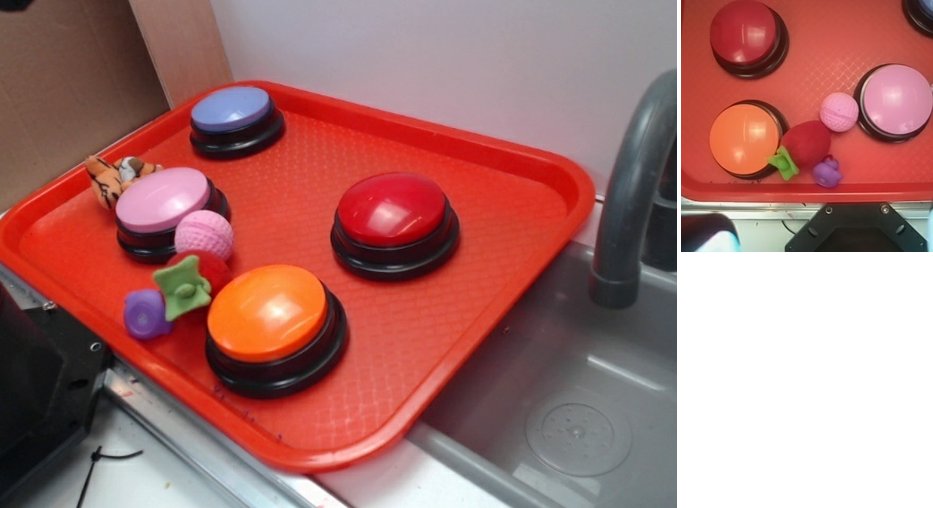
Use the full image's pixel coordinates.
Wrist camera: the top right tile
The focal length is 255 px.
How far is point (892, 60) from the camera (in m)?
0.295
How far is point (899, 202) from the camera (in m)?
0.273
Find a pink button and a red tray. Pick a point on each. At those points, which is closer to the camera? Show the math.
Pink button: pixel (897, 100), depth: about 25.5 cm
Red tray: pixel (833, 32), depth: about 29.6 cm
Depths: 25.5 < 29.6
Answer: pink button
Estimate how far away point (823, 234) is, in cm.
26.1
